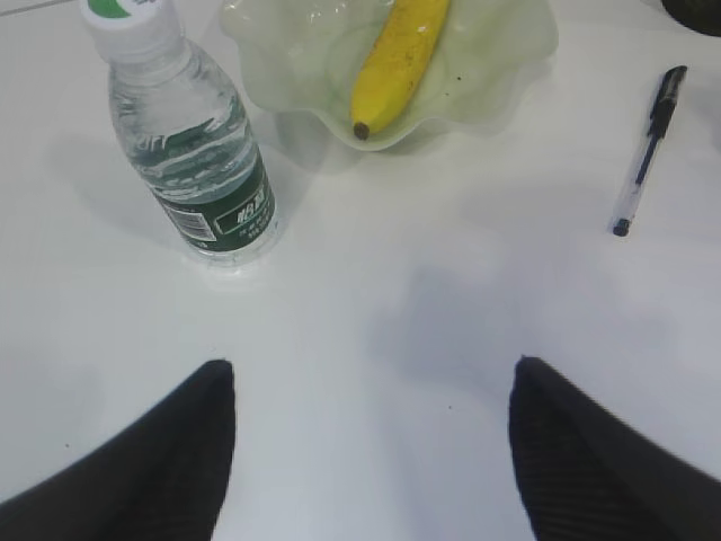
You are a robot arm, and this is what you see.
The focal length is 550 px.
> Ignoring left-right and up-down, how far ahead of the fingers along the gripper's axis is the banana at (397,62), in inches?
roughly 11.3 in
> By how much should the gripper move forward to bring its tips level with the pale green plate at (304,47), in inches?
roughly 13.5 in
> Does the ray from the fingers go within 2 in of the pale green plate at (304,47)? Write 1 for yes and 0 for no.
0
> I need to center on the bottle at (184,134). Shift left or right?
left
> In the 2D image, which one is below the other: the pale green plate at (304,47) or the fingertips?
the fingertips
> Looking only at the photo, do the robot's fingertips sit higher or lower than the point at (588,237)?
lower
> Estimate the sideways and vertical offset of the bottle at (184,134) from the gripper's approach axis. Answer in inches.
left: 3.1 in, up: 1.4 in
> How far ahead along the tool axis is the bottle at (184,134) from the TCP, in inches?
roughly 5.4 in
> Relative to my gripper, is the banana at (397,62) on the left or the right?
right
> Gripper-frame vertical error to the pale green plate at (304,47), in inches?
up: 2.6 in
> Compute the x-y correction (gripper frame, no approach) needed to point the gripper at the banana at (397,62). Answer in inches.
right: 0.8 in, up: 2.3 in
